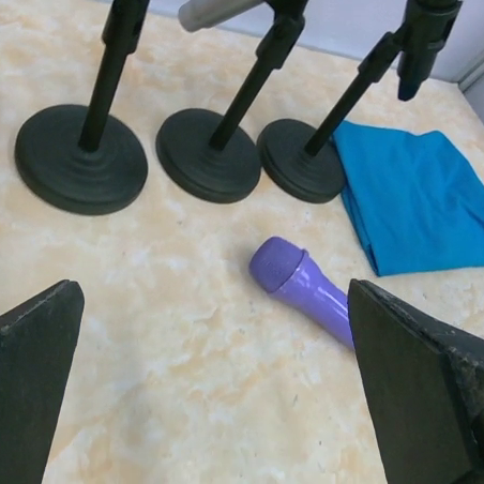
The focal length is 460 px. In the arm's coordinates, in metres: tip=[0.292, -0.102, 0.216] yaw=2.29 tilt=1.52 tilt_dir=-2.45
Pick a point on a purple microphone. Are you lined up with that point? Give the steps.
Purple microphone: at (287, 274)
Going straight down, the gripper lands at: (90, 428)
Offset right in the picture ≈ 0.135 m
Offset up in the picture ≈ 0.124 m
Picture right, in the arm's axes = (cos(yaw), sin(yaw)) = (cos(2.29), sin(2.29)) = (-0.659, 0.752)
Picture up, in the arm's axes = (-sin(yaw), cos(yaw)) = (-0.752, -0.659)
Move = offset right × picture right + offset up × picture up = 0.135 × (-0.659, 0.752) + 0.124 × (-0.752, -0.659) = (-0.182, 0.020) m
New position = tip + move = (0.292, -0.102) + (-0.182, 0.020) = (0.110, -0.082) m
Length of the move = √((-0.182)² + 0.020²) = 0.183 m
Lined up (within 0.02 m)? 0.183 ≥ 0.02, so no
